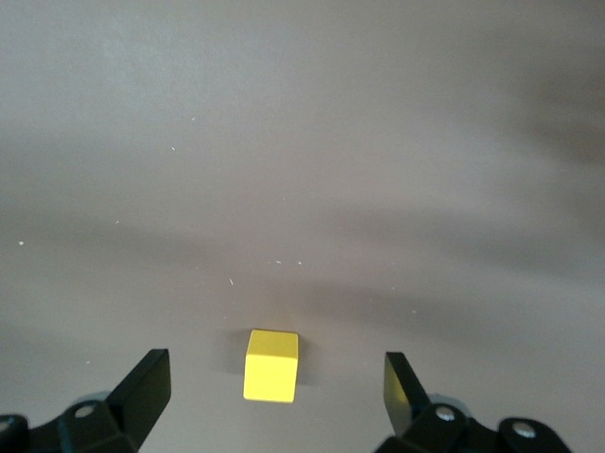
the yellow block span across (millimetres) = 49
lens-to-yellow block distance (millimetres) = 349
